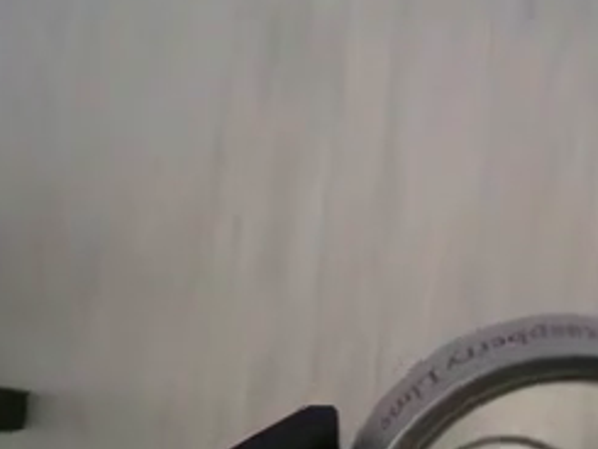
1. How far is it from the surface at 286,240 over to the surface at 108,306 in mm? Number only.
52
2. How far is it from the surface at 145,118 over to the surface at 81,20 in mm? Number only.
36
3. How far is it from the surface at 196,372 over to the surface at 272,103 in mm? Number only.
78
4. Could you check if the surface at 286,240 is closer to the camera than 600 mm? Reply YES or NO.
YES
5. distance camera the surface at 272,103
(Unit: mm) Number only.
234
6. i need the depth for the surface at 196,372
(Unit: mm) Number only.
222
